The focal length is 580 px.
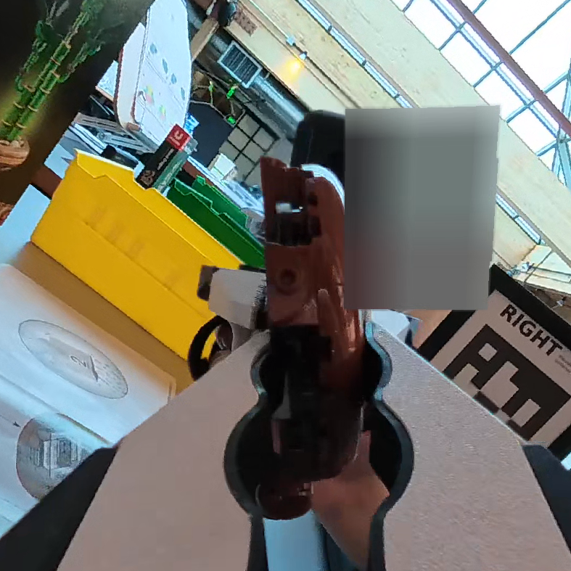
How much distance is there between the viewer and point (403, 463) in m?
0.088

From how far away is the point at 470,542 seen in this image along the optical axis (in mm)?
71

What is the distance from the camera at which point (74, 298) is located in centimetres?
56.5

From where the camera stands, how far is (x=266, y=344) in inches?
4.87

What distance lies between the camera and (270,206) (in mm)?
128

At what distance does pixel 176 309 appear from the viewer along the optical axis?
622 millimetres

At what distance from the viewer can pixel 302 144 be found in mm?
298

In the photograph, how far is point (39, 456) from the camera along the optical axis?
300 millimetres
